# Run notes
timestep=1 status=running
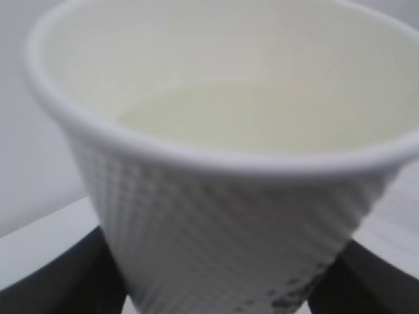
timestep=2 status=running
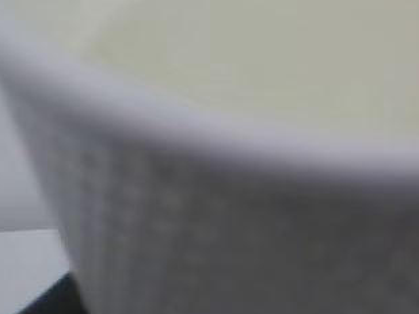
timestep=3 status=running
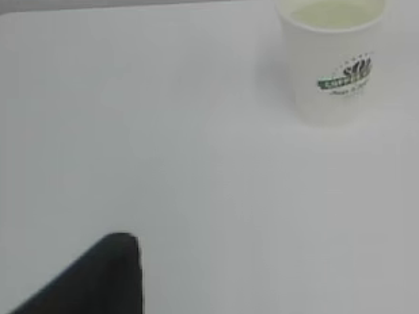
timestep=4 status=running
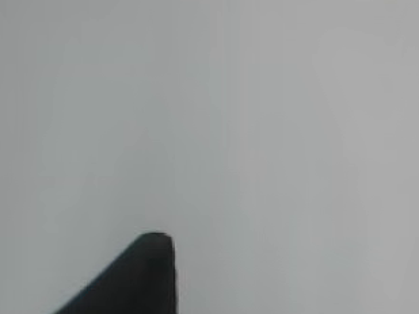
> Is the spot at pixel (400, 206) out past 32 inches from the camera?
no
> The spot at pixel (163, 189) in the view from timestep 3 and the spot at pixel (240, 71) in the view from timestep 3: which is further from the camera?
the spot at pixel (240, 71) in the view from timestep 3
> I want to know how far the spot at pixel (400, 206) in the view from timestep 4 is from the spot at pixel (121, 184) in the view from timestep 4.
6.4 inches or so.
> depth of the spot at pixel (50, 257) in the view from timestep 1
Approximately 12.7 inches.
